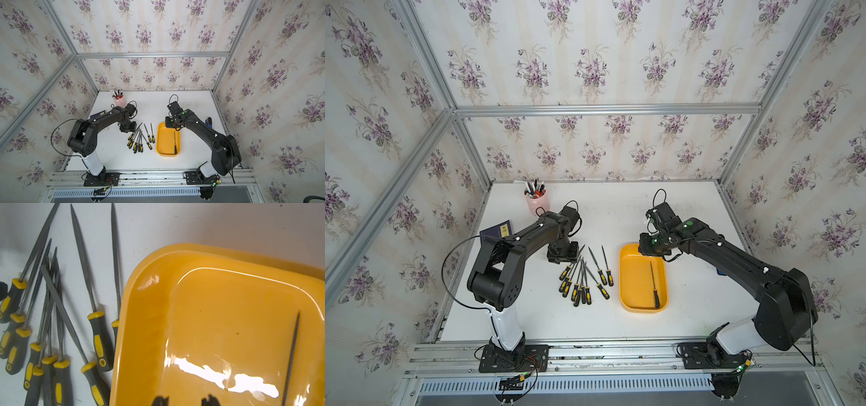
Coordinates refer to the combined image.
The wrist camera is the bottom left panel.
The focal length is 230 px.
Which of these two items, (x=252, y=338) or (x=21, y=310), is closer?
(x=252, y=338)

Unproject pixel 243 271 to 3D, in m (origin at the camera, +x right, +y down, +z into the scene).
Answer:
(0.071, -0.027, 0.195)

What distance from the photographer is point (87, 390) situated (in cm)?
29.7

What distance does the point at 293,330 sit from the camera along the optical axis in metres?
0.188

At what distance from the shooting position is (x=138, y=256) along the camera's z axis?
236 mm

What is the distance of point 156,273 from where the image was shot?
181mm

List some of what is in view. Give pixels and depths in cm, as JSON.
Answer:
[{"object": "storage box", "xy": [224, 323], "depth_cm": 21.1}]

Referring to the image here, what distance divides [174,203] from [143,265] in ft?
0.275

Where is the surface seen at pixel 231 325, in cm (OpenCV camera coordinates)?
(6.3, 1.6, 20.8)

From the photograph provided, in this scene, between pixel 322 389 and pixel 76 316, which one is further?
pixel 76 316

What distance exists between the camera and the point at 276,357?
7.79 inches

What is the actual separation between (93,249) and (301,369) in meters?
0.227

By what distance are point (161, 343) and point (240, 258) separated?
125 millimetres

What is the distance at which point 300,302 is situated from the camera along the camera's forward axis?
0.182 meters

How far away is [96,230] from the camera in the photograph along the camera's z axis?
0.250 metres

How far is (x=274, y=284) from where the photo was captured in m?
0.188

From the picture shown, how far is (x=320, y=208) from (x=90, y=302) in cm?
23.8

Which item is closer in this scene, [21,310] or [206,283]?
[206,283]
